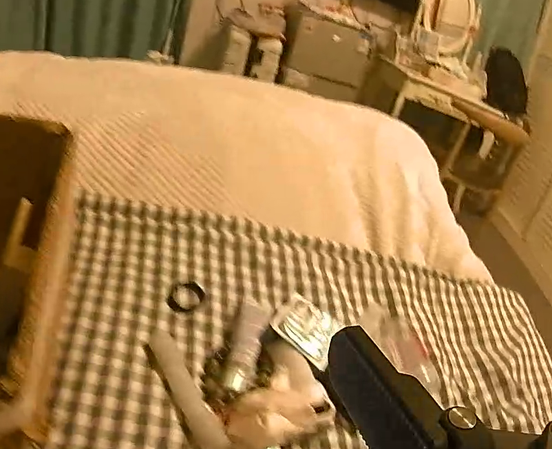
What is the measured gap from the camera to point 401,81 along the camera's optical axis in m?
2.086

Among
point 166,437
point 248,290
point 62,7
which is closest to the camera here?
point 166,437

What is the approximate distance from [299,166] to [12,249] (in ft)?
1.473

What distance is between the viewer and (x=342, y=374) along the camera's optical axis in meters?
0.102

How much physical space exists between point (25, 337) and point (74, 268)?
9.32 inches

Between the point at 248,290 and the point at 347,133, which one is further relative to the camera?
the point at 347,133

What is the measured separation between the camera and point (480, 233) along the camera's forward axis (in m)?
2.482

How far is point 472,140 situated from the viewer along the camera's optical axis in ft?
7.737

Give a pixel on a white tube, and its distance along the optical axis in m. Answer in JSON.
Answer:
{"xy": [185, 390], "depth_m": 0.329}

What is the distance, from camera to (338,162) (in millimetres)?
687

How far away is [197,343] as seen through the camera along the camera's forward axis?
0.389m

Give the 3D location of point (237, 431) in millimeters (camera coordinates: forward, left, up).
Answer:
(311, 22, -165)

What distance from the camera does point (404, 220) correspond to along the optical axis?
0.653m

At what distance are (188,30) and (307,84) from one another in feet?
2.437

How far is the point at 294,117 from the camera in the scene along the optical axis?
2.322 ft

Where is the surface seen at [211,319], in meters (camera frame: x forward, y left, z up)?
(0.417, 0.062, -0.095)

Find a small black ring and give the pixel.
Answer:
[186,297]

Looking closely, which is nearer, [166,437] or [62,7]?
[166,437]

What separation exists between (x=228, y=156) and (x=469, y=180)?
1.685 metres
